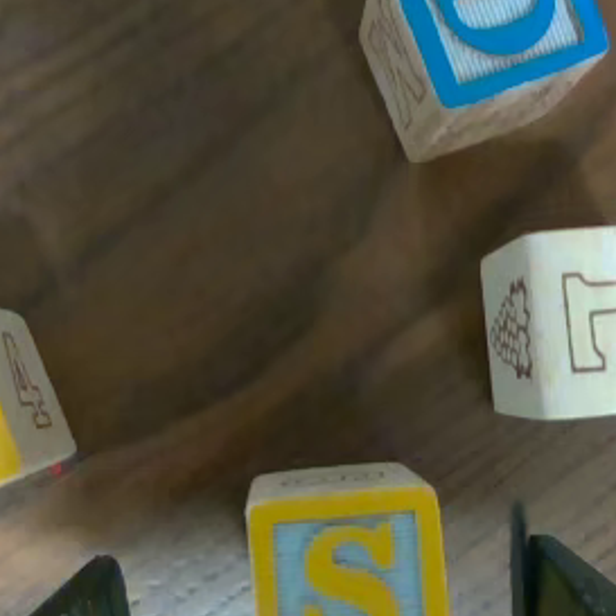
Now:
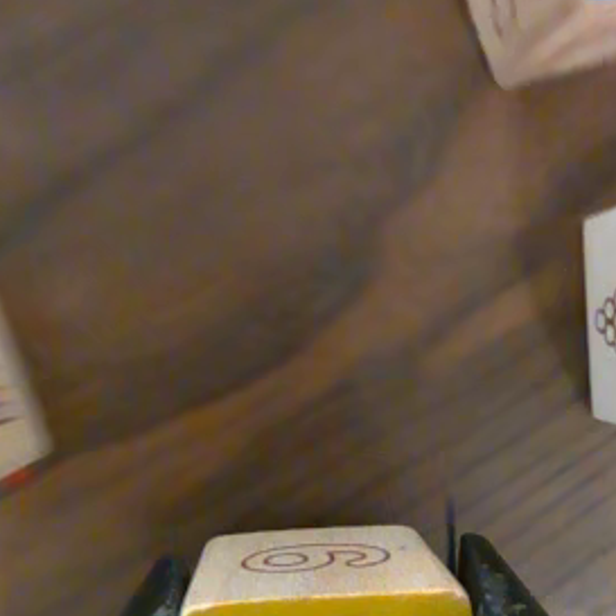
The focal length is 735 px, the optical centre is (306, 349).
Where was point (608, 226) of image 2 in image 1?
[491, 266]
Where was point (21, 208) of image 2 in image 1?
[55, 271]
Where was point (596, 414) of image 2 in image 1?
[496, 408]
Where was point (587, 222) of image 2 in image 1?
[482, 263]
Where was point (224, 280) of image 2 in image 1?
[207, 318]
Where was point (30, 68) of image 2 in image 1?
[59, 168]
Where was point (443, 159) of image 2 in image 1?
[370, 220]
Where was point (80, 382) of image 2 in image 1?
[101, 399]
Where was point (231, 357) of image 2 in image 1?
[214, 376]
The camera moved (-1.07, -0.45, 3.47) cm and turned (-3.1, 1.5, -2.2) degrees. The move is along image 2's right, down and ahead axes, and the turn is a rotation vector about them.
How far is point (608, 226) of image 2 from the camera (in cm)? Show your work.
Same point in image 1: (491, 266)
Lens distortion: small
Without the rotation = (491, 266) rotated by (3.1, -1.5, 2.2) degrees = (476, 233)
Parallax in x = 476 - 608 = -132 px
Pixels from centre = 476 - 306 = 170 px
Depth = (focal length * move right - pixels from centre * move ahead) / parallax = (735 * (-1.07) - 170 * 3.47) / (-132) = (-786.45 - 589.9) / (-132) = -1376.35 / (-132) = 10.4 cm
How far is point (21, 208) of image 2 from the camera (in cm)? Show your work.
Same point in image 1: (55, 271)
Lens distortion: small
Without the rotation = (55, 271) rotated by (3.1, -1.5, 2.2) degrees = (35, 219)
Parallax in x = 35 - 21 = 14 px
Pixels from centre = 35 - 306 = -271 px
Depth = (focal length * move right - pixels from centre * move ahead) / parallax = (735 * (-1.07) - (-271) * 3.47) / 14 = (-786.45 - (-940.37)) / 14 = 153.92 / 14 = 11.0 cm
